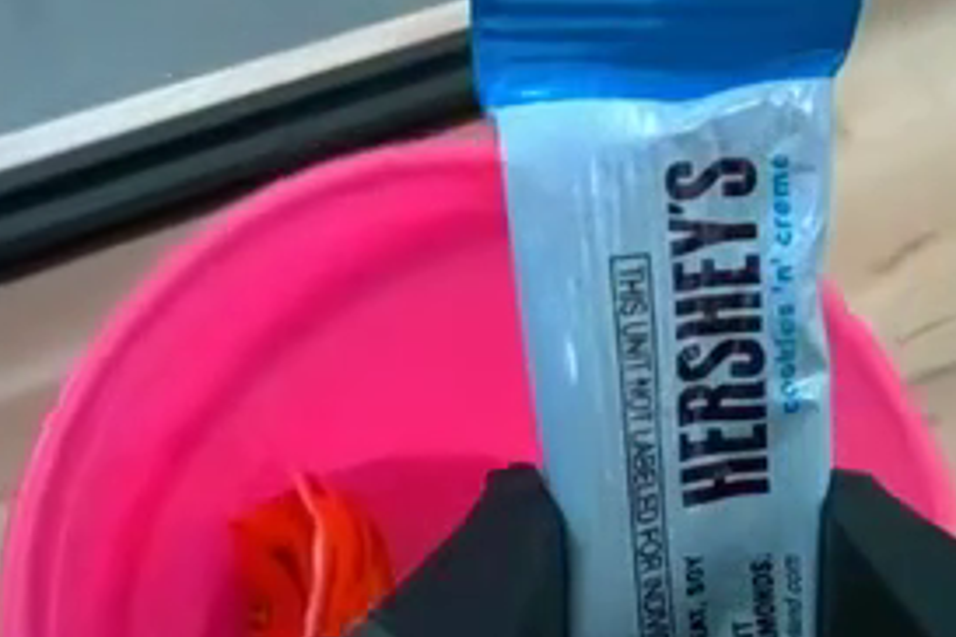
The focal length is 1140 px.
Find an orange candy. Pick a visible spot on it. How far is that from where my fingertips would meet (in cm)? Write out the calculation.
Where the fingertips would meet: at (678, 523), depth ~ 11.0 cm
Orange candy: at (295, 572), depth ~ 23.4 cm
Ahead = object depth - fingertip depth = 23.4 - 11.0 = 12.4 cm
Right of the fingertips ~ -6.7 cm
Down from the fingertips ~ 3.2 cm
Straight-line distance = sqrt(ahead**2 + right**2 + down**2) = sqrt(12.4**2 + (-6.7)**2 + 3.2**2) = 14.5 cm
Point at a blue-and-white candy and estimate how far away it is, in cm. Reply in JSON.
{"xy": [667, 351], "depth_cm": 9.8}
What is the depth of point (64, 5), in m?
1.275
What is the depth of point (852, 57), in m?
0.380
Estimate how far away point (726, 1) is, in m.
0.095
